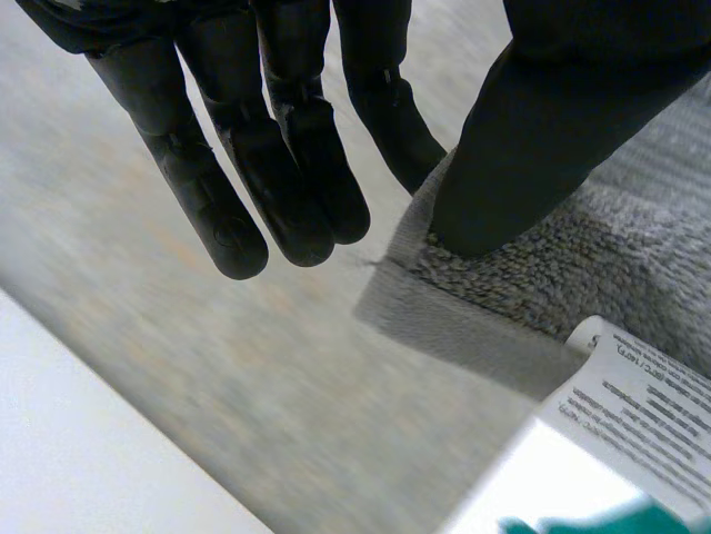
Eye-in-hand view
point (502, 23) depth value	73.0 cm
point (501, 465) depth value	67.0 cm
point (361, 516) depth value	67.2 cm
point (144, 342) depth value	66.6 cm
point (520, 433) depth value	68.9 cm
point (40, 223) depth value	66.3 cm
